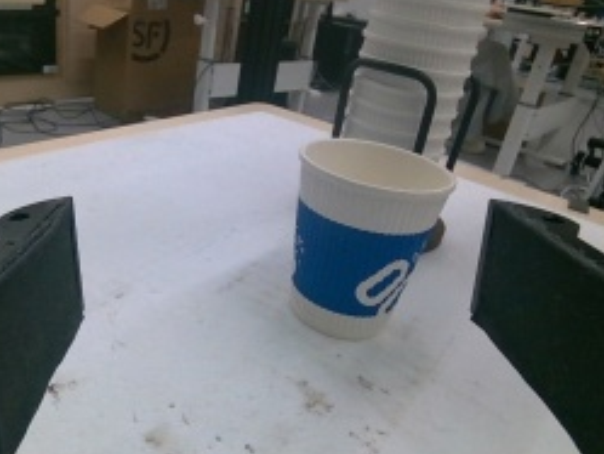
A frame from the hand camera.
### What's the depth to the single cup at <365, 256>, in centimetres? Number only.
26.3

### The spot at <491, 76> farther than the spot at <416, 399> by, in centimetres? Number only.
305.7

### In this picture, how far from the camera is the spot at <360, 81>, in centimetres? Number only.
38.3

### Estimate how far from the lens the spot at <306, 277> is. Answer in centimetres. Number only.
28.3

### What depth does the camera see the spot at <399, 324> at, in centimetres? Number only.
31.8

